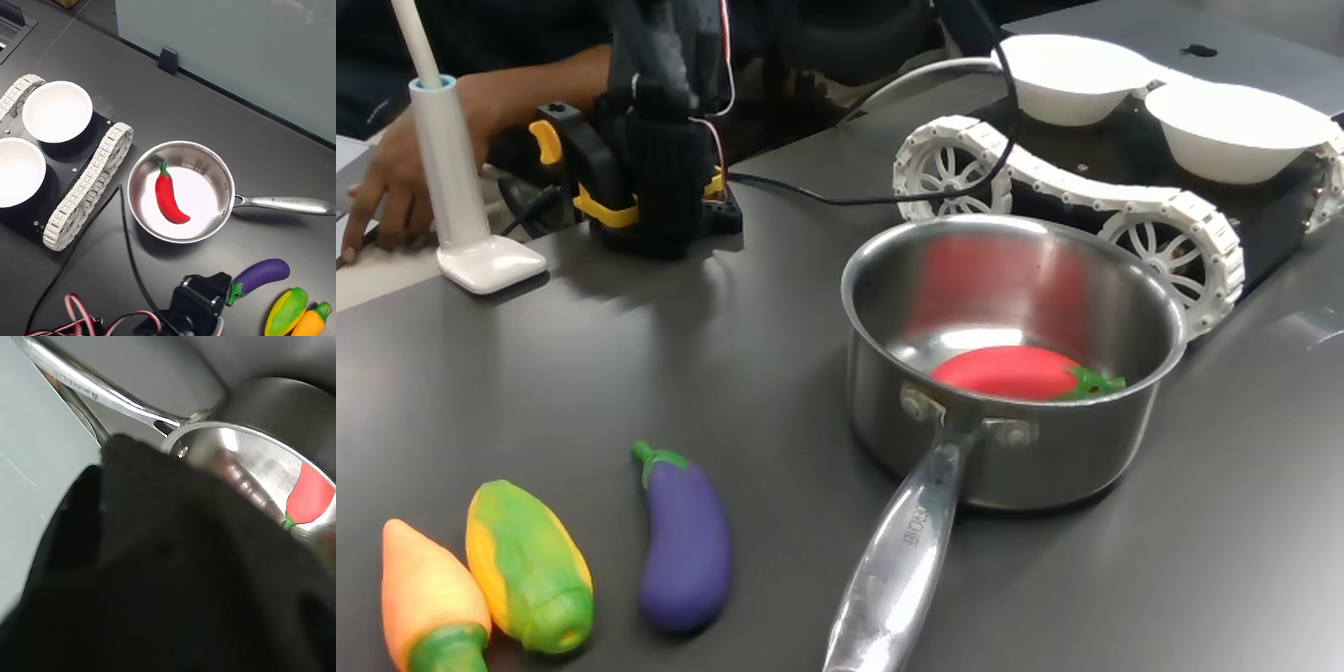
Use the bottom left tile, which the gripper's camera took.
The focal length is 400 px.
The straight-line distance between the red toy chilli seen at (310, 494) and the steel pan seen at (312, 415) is 0.114 m.
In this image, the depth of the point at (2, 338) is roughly 0.529 m.
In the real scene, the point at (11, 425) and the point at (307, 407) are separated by 0.454 m, point to point.
